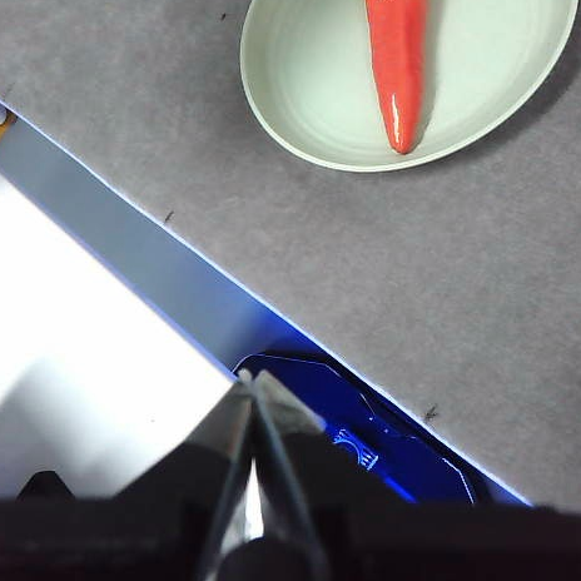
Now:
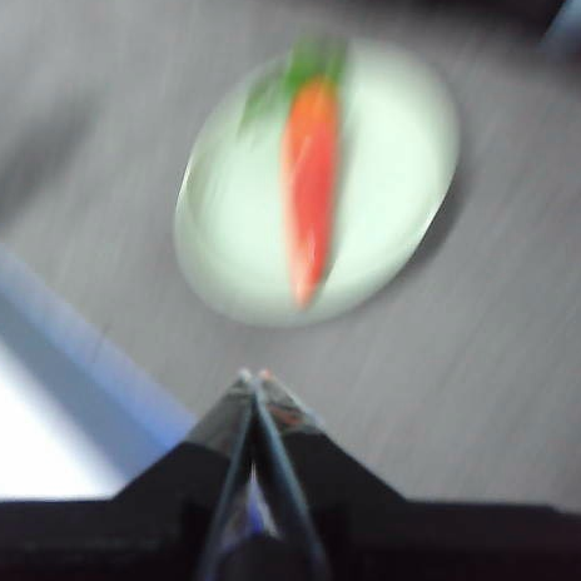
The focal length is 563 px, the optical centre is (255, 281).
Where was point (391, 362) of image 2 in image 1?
[501, 231]
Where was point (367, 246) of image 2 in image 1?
[473, 91]
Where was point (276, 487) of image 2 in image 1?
on the gripper
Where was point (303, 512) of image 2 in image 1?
on the gripper
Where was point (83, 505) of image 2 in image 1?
on the gripper
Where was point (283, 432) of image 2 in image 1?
on the gripper
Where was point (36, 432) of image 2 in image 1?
[113, 317]
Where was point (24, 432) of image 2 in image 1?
[100, 318]
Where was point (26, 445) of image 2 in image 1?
[104, 330]
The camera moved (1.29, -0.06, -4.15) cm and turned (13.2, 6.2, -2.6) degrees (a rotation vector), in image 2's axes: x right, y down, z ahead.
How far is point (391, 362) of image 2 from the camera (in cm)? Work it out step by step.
Match in image 1: (501, 231)
Lens distortion: small
Corrected for the turn = (501, 231) rotated by (-13.2, -6.2, 2.6) degrees = (432, 370)
Disparity in x = 432 - 391 = 41 px
Pixels from centre = 432 - 255 = 177 px
Depth = (focal length × move right - pixels from centre × move ahead) / disparity = (563 × 1.29 - 177 × (-4.15)) / 41 = (726.27 - (-734.55)) / 41 = 1460.82 / 41 = 35.6 cm
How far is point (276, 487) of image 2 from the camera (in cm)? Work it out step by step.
Match in image 1: it moves with the camera, so can't triangulate
Depth ≈ 9.8 cm
